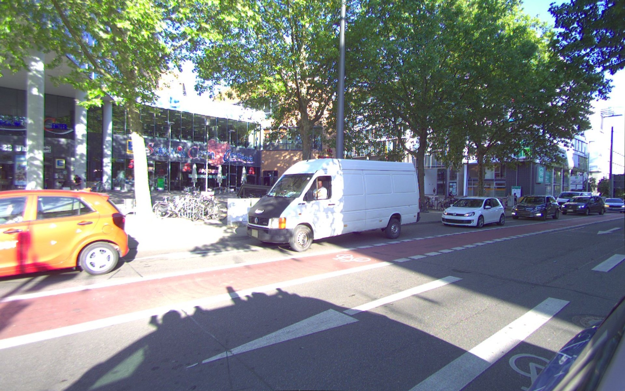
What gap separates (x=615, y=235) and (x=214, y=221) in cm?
1567

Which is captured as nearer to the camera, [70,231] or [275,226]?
[70,231]

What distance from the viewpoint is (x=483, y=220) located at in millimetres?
15080

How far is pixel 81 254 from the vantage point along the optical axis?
5.81 m

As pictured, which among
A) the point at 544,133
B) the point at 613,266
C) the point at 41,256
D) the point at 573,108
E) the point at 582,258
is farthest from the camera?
the point at 544,133

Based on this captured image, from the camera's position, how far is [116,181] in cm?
3568

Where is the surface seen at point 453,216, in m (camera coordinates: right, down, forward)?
(6.85, 1.13, 15.26)

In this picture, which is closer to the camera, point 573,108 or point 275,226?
point 275,226

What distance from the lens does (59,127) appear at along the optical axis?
96.1 ft

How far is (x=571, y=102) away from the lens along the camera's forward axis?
26689mm

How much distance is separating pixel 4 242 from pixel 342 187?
7.20 metres

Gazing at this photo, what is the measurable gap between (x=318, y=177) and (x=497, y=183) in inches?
2231

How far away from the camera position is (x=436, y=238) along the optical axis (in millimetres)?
10792

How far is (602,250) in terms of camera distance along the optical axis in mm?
8846

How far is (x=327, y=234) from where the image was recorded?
8988mm

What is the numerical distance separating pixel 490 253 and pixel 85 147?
30728 millimetres

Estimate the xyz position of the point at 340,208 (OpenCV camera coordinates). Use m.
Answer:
(0.93, 0.46, 9.23)

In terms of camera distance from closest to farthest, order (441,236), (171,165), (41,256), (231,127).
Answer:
1. (41,256)
2. (441,236)
3. (171,165)
4. (231,127)

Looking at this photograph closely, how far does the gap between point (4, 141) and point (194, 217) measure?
24540mm

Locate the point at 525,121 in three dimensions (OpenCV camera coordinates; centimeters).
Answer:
(1911, -597, 2843)

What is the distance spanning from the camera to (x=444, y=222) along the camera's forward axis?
16927mm

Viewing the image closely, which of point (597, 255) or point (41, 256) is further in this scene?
point (597, 255)

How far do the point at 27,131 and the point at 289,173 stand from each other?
64.7ft
